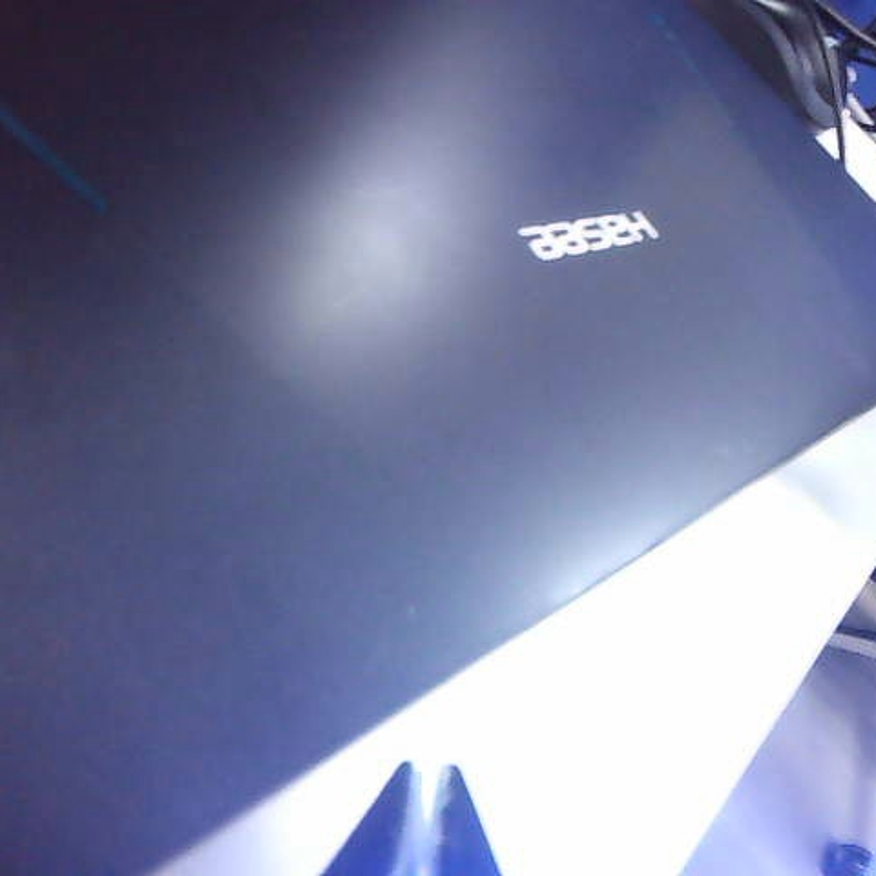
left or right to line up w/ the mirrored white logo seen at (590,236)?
right
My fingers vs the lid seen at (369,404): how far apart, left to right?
1.5 centimetres left
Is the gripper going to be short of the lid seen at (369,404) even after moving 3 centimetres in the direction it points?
yes
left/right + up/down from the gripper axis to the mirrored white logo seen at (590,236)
2.8 centimetres right, 2.4 centimetres up
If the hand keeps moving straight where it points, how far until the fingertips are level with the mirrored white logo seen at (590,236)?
14.0 centimetres
